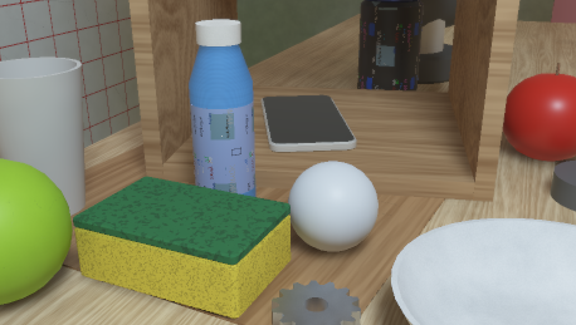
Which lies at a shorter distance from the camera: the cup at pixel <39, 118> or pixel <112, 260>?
pixel <112, 260>
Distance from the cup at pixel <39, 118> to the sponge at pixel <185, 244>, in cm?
15.3
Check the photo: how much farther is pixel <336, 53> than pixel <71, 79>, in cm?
58.6
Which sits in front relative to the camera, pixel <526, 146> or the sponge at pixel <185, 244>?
sponge at pixel <185, 244>
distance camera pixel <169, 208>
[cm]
35.9
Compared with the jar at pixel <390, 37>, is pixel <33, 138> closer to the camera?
Yep.
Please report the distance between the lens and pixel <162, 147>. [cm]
49.2
